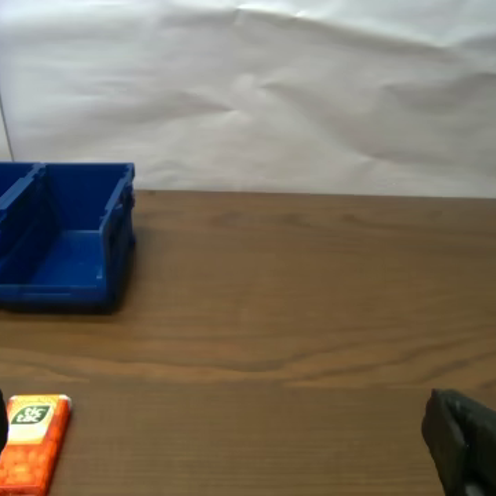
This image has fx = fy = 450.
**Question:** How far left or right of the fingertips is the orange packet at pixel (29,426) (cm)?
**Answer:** Left: 11.4cm

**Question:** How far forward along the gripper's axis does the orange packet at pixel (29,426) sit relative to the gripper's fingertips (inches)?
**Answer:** About 4.3in

